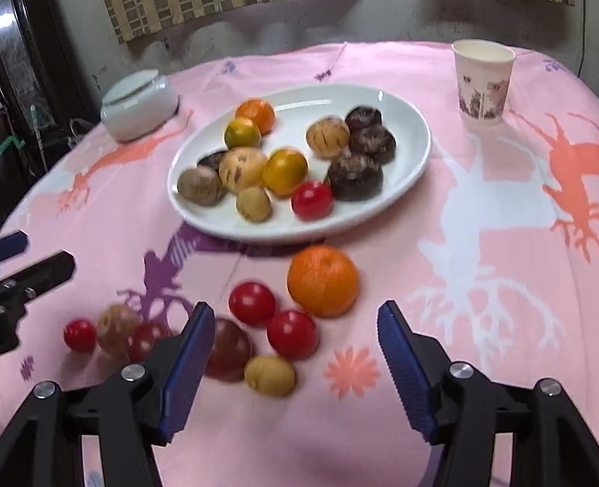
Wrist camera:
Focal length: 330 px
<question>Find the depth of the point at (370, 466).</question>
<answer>0.138 meters</answer>
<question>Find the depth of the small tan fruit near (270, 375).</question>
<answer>0.165 meters</answer>
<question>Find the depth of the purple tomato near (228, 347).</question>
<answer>0.173 meters</answer>
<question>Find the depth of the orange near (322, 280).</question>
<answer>0.190 meters</answer>
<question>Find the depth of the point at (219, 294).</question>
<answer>0.232 meters</answer>
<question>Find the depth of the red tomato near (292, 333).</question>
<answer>0.177 meters</answer>
